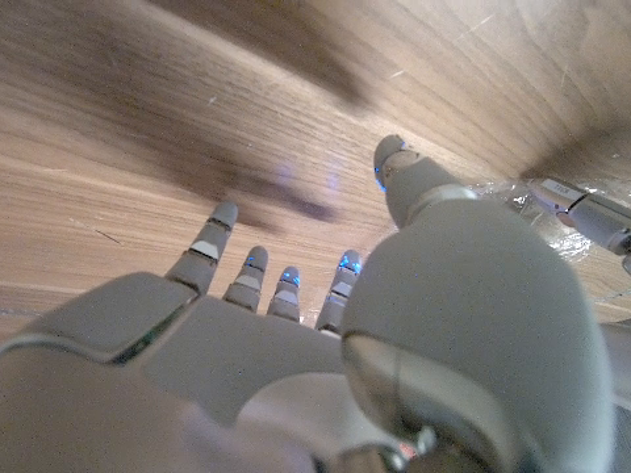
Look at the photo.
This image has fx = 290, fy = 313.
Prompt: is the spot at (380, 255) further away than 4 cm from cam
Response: yes

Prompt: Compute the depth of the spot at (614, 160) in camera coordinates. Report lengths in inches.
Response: 8.1 in

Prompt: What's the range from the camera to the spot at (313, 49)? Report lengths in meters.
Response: 0.126 m

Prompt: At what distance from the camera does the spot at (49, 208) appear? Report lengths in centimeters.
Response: 18.8 cm

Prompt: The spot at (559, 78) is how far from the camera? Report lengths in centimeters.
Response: 14.9 cm

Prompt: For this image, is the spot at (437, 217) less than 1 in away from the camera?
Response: no

